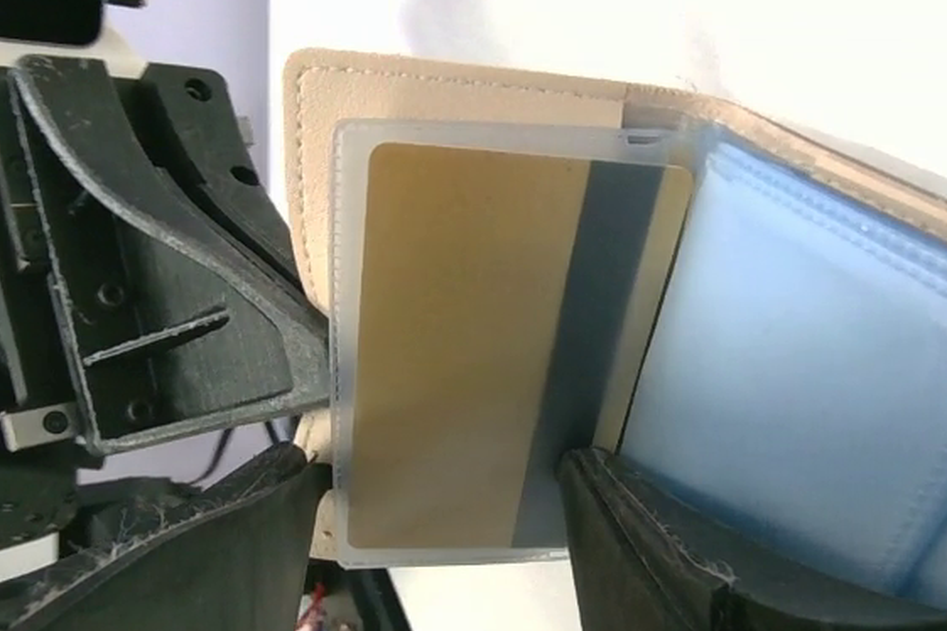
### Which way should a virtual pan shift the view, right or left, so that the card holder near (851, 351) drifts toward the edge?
left

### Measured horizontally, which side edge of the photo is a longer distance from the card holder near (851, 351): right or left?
left

